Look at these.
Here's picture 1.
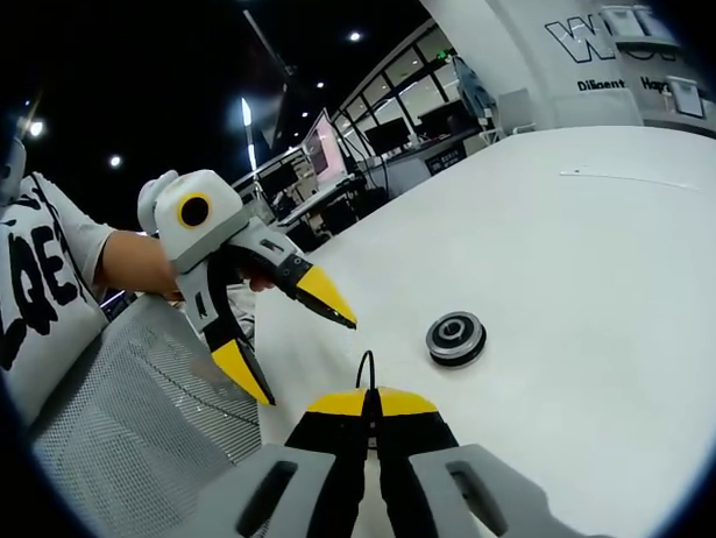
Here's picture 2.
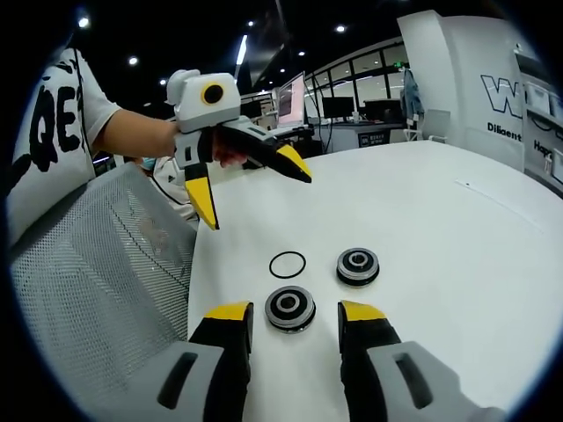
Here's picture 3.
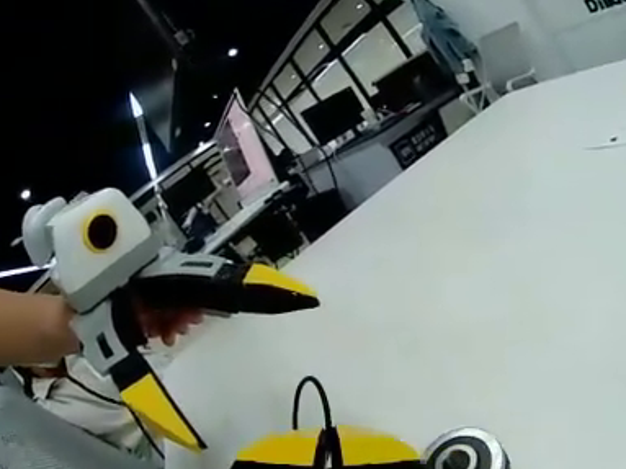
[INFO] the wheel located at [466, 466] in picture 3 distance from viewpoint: 4.3 inches.
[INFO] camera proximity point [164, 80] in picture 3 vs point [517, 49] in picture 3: Point [164, 80] in picture 3.
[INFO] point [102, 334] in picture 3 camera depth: 7.1 inches.
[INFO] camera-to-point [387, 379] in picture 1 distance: 7.0 inches.
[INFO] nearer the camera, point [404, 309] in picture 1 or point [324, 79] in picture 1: Point [404, 309] in picture 1.
